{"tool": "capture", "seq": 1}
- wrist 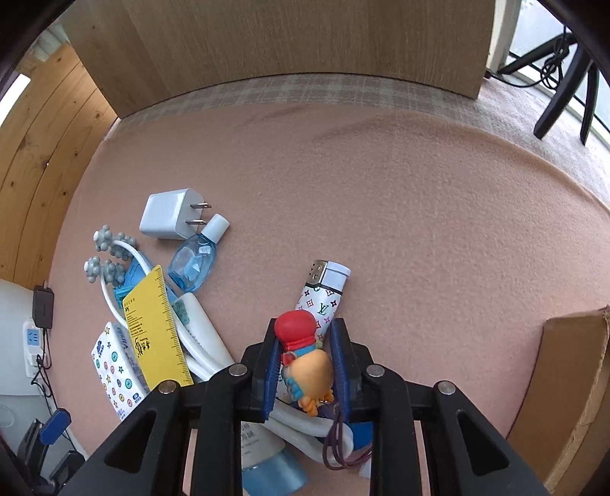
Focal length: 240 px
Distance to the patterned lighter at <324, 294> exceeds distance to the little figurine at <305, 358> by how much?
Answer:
2.5 cm.
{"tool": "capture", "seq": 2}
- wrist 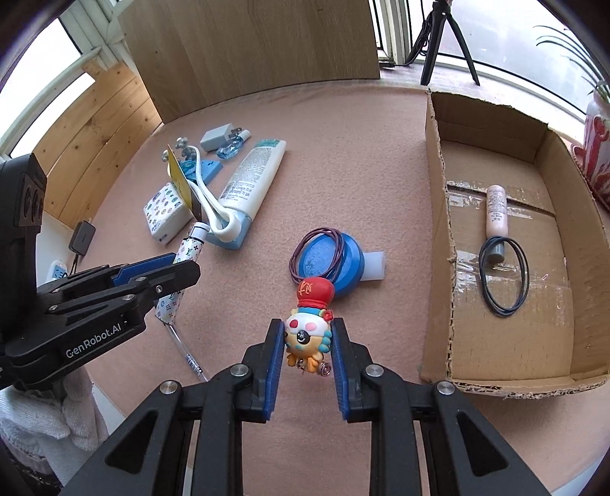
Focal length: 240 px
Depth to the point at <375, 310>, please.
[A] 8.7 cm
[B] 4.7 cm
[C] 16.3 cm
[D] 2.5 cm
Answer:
[C] 16.3 cm
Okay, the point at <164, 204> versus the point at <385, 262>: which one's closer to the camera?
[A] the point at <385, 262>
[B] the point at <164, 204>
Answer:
[A] the point at <385, 262>
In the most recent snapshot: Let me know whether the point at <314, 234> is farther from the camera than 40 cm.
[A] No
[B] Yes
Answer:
[A] No
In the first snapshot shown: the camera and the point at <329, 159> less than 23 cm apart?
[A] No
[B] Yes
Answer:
[B] Yes
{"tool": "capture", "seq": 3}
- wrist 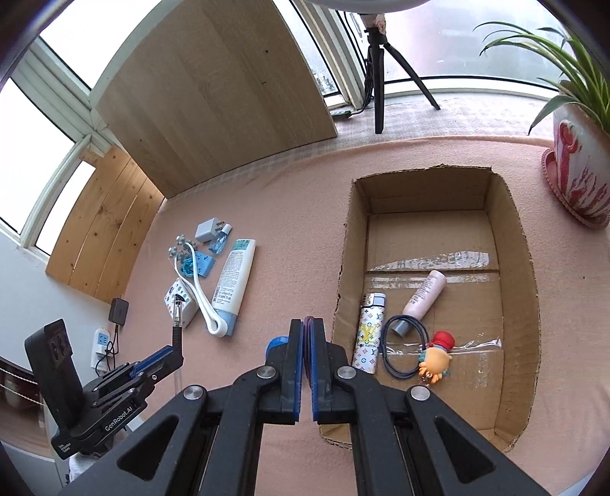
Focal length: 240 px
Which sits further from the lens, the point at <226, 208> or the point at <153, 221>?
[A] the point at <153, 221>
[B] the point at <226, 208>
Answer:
[A] the point at <153, 221>
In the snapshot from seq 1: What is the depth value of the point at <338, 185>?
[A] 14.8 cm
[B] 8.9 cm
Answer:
[A] 14.8 cm
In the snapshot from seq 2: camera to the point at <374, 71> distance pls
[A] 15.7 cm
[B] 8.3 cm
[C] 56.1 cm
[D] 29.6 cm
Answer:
[D] 29.6 cm
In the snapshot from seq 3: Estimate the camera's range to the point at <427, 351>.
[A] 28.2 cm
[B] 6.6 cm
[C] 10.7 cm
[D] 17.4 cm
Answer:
[D] 17.4 cm
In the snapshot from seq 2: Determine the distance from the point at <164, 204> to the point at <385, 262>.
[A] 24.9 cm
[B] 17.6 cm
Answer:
[A] 24.9 cm
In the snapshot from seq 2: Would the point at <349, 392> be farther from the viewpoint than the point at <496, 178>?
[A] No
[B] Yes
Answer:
[A] No
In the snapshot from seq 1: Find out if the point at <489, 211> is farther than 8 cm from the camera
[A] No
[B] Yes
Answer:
[B] Yes
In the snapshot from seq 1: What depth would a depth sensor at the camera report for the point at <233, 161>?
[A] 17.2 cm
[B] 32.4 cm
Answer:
[A] 17.2 cm
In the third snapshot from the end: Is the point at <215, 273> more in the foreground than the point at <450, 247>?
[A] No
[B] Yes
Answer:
[A] No
